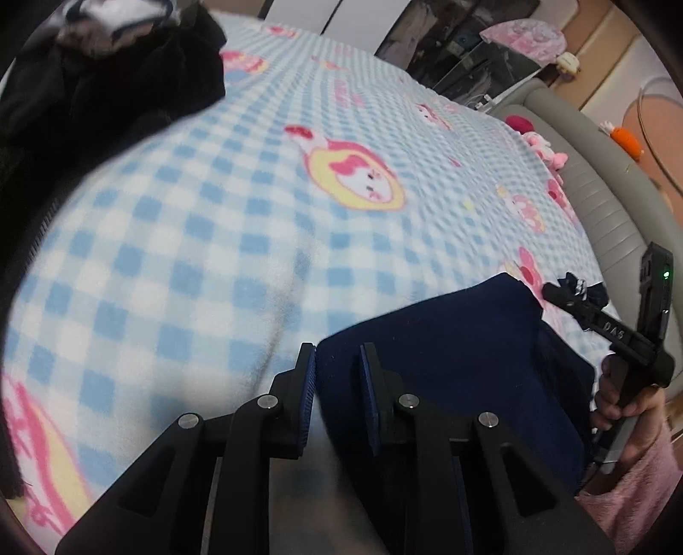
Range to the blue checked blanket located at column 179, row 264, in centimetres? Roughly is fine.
10 cm
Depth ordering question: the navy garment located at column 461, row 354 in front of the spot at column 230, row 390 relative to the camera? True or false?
false
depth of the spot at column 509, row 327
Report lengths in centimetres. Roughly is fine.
19 cm
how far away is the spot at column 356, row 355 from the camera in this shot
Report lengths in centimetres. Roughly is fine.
12 cm
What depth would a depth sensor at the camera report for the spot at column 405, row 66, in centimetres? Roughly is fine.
134 cm
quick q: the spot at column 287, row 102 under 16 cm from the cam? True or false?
false
